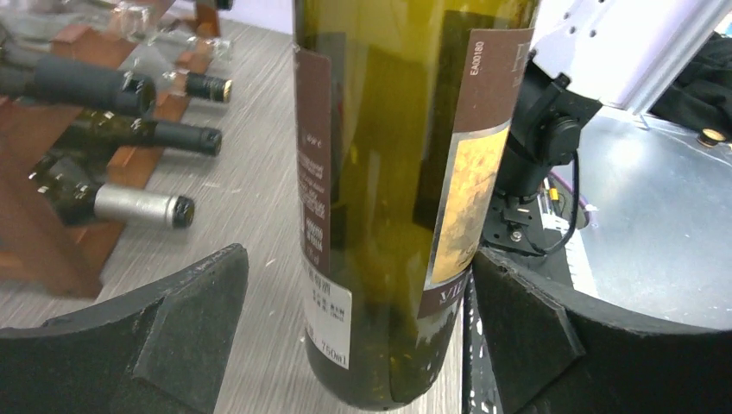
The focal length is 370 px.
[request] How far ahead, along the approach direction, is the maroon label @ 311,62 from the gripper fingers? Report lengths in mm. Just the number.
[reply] 14
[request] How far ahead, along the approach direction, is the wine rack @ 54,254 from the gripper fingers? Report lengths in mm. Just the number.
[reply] 49
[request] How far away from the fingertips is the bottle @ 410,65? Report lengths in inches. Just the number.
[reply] 3.2
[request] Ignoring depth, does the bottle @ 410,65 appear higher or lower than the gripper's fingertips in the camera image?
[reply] higher
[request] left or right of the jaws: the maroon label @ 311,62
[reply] left
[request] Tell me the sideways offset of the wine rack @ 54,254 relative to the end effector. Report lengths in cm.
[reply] left: 20.0
